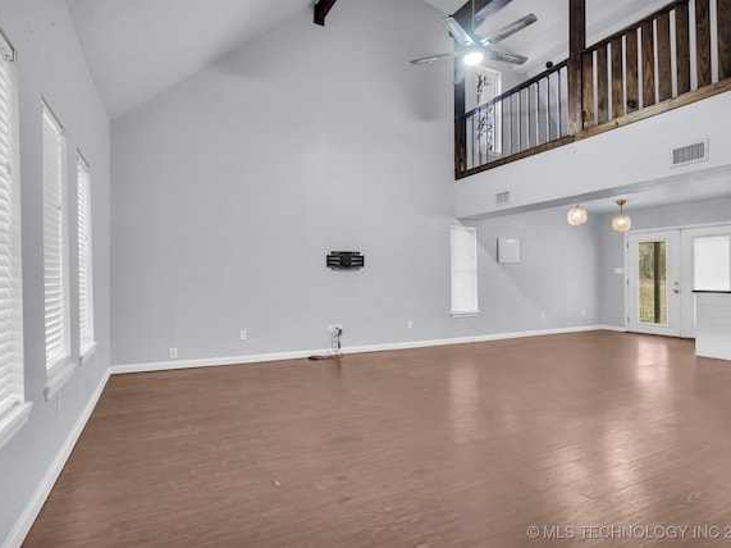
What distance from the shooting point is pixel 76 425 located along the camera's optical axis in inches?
124

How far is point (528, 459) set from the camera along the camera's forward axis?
2.85 meters

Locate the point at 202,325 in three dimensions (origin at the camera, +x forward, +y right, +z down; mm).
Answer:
(5727, -2226, 708)

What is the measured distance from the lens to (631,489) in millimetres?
2437

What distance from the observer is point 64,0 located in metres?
2.85

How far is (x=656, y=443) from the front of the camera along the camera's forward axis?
311 centimetres

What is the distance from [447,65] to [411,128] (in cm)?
148

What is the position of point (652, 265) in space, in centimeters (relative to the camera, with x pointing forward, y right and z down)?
(898, 593, -17)

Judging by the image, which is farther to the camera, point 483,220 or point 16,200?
point 483,220

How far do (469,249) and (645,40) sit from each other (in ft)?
13.3

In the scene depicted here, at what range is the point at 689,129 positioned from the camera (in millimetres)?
4230

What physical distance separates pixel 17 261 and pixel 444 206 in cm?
656

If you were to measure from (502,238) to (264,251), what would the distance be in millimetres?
4703

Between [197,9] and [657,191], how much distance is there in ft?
23.2

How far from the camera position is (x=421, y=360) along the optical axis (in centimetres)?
619

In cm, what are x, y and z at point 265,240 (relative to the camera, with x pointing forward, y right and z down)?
(611, -145, -49)

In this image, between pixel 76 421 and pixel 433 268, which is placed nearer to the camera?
pixel 76 421

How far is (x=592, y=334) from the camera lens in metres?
8.82

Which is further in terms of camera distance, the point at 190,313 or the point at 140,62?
the point at 190,313

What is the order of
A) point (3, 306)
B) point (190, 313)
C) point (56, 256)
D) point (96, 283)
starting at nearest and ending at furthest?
1. point (3, 306)
2. point (56, 256)
3. point (96, 283)
4. point (190, 313)

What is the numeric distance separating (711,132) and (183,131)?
5.95 metres

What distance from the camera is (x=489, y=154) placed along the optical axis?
7997 millimetres

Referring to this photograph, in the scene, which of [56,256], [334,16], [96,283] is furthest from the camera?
[334,16]
